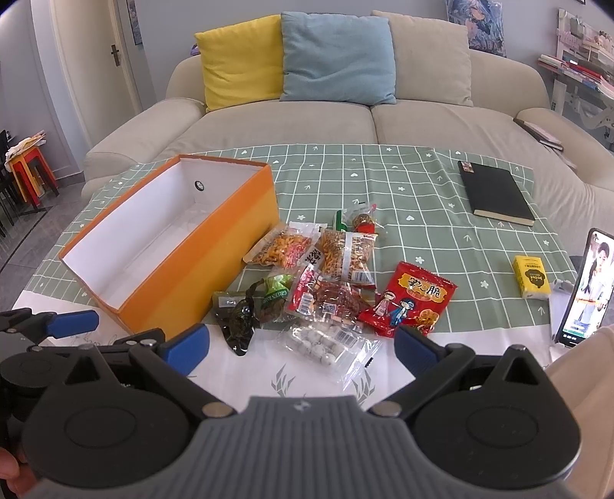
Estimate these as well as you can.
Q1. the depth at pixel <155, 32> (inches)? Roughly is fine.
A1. 44 inches.

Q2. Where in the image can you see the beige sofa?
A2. <307, 115>

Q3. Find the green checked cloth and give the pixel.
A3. <345, 173>

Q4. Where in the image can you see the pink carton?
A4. I can't tell, because I don't see any pink carton.

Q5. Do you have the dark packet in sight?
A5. Yes.

